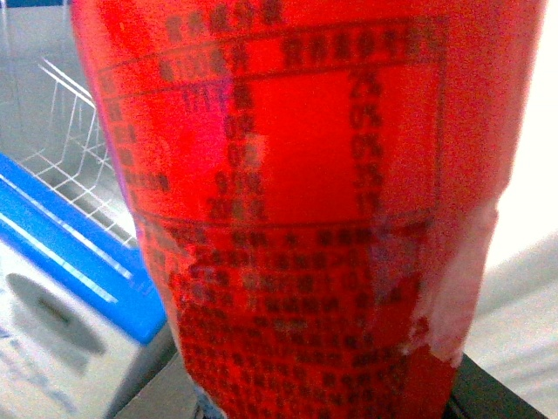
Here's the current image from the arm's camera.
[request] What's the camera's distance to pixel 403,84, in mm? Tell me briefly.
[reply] Judging by eye, pixel 403,84 is 51 millimetres from the camera.
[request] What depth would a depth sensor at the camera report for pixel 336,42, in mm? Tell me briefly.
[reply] The depth of pixel 336,42 is 48 millimetres.
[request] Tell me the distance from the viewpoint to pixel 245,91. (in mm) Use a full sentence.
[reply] Relative to the camera, pixel 245,91 sits at a depth of 51 millimetres.
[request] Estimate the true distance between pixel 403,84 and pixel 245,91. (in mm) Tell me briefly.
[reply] Going straight from pixel 403,84 to pixel 245,91 covers 23 millimetres.
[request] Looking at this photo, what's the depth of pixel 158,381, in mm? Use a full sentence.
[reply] In this image, the depth of pixel 158,381 is roughly 63 millimetres.
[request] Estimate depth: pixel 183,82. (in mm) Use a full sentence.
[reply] From where the picture was taken, pixel 183,82 is about 53 millimetres away.
